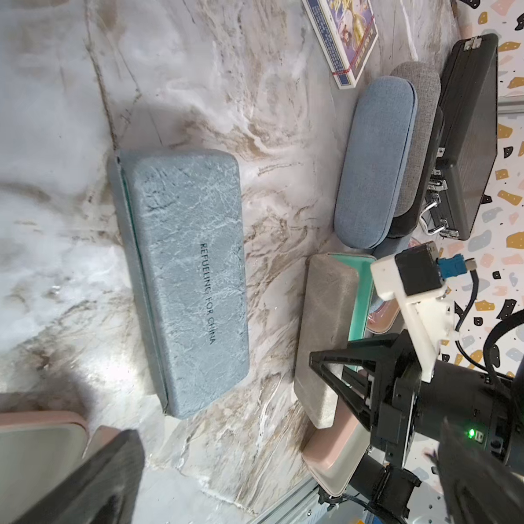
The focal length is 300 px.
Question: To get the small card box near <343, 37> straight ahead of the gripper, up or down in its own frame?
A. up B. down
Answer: A

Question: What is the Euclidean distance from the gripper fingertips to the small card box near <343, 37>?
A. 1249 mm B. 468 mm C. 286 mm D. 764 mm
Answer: C

